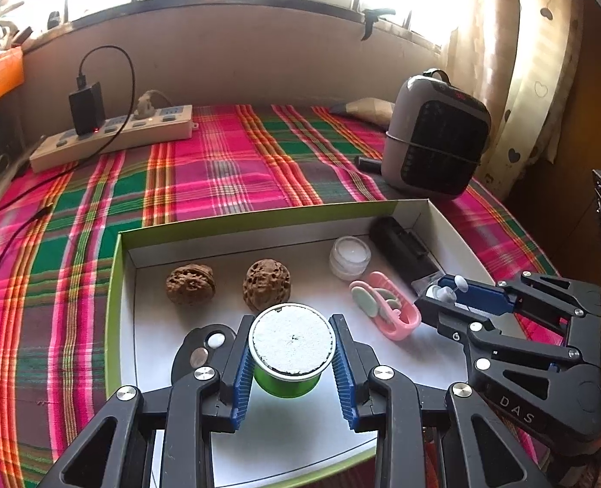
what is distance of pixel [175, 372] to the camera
Close to 4.1 inches.
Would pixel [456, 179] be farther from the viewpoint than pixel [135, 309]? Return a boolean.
True
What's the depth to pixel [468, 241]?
That's 9.7 inches.
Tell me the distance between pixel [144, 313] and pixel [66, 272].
~3.4 inches
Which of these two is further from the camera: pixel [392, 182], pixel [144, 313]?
Pixel [392, 182], by depth.
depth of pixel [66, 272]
About 5.5 inches from the camera.
